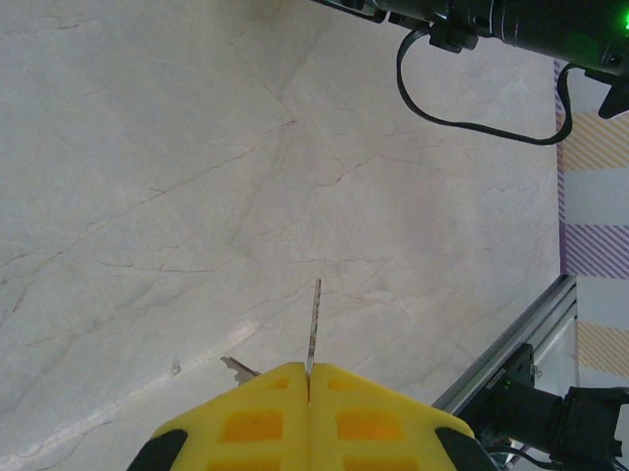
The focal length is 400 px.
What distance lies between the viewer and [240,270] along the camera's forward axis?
23.1 centimetres

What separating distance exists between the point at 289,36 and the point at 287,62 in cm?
1.6

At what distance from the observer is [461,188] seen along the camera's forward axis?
396 millimetres

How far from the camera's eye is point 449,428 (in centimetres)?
6.3

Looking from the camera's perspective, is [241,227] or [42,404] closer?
[42,404]

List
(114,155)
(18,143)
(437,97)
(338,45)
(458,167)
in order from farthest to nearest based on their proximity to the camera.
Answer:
(458,167), (437,97), (338,45), (114,155), (18,143)

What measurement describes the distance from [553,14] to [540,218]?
18.87 inches

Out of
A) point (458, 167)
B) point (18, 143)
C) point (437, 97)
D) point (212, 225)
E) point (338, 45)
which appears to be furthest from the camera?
point (458, 167)

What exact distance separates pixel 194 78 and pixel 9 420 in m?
0.18

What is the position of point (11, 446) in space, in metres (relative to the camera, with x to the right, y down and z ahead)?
(-0.127, 0.088, 0.161)

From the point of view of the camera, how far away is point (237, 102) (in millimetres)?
223

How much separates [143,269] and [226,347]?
0.07 m

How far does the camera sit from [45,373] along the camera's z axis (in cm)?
16.8

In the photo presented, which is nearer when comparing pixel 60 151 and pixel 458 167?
pixel 60 151

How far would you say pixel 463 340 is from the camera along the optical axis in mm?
417

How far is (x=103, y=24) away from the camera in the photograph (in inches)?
6.89

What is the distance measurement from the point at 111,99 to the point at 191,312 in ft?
0.37

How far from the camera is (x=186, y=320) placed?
0.689 ft

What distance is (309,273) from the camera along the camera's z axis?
0.876 feet

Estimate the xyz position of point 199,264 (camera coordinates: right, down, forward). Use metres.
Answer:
(-0.062, 0.016, 0.213)

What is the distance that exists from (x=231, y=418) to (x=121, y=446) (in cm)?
16.4

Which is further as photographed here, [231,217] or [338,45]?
[338,45]

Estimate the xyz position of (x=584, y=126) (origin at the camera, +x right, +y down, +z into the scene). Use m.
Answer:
(0.408, -0.165, 0.603)
